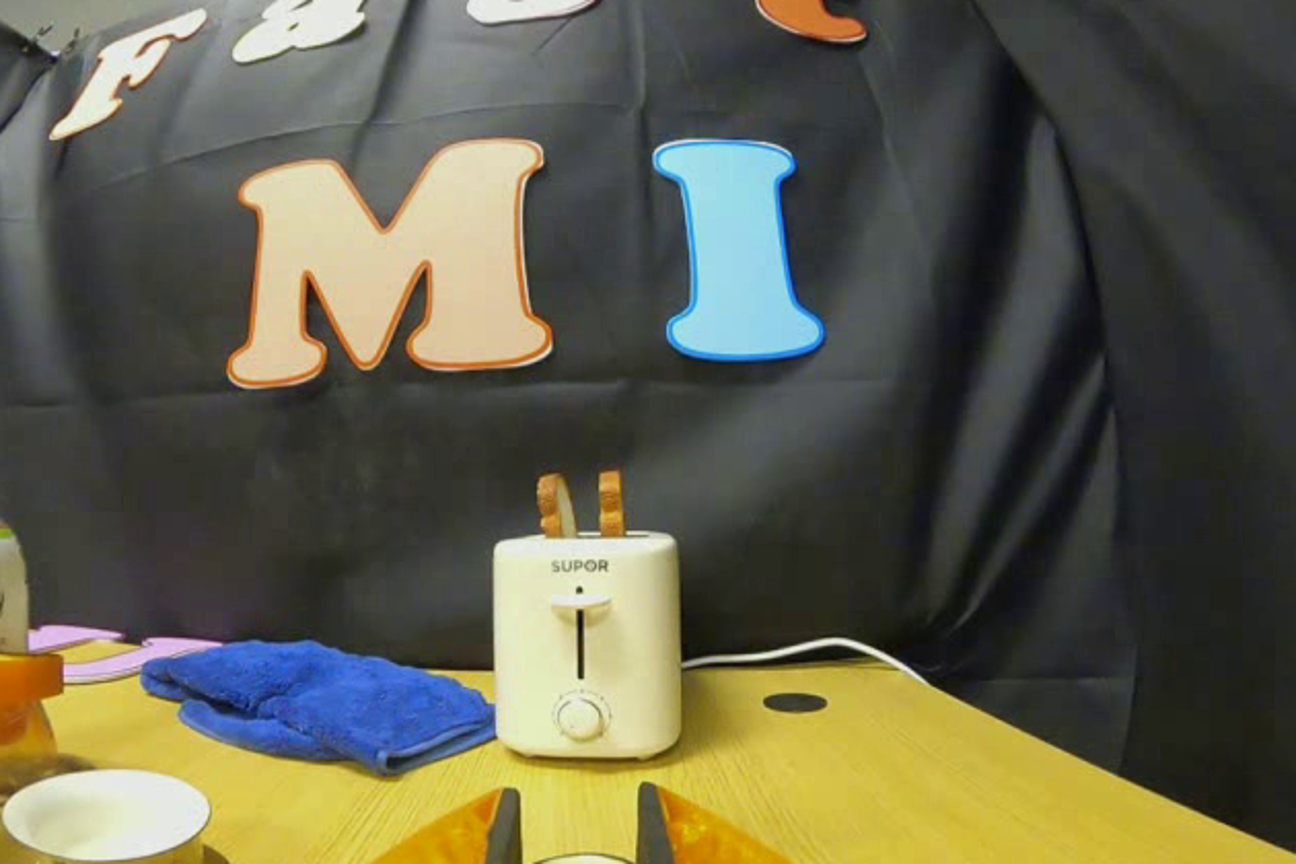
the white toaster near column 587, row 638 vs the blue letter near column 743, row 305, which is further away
The blue letter.
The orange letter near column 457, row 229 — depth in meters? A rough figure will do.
0.67 metres.
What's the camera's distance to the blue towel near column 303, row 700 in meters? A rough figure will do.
0.46 metres.
